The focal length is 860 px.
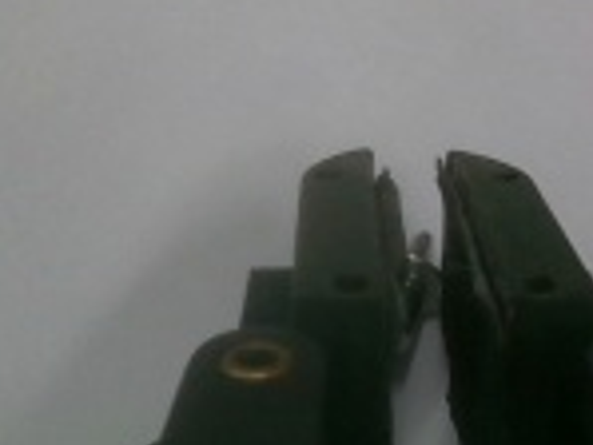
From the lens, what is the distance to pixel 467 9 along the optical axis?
0.454ft

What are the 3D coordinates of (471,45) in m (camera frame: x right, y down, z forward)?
(0.028, -0.028, 0.135)

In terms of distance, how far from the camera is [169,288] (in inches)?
4.26

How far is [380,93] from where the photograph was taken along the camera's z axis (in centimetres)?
12.7

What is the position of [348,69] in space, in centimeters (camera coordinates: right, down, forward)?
(0.8, -2.3, 12.9)

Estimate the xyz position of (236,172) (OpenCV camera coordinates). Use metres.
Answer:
(-0.008, -0.007, 0.117)

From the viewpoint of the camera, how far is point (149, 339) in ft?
0.344

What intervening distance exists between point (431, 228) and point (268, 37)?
42mm

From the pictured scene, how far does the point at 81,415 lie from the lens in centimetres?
10.0

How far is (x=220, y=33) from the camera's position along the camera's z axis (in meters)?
0.129

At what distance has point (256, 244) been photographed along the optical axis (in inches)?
4.44

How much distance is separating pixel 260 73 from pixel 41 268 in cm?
4.2

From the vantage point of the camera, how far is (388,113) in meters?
0.126

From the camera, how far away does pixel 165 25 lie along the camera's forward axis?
0.128 metres

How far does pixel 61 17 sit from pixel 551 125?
0.246 feet
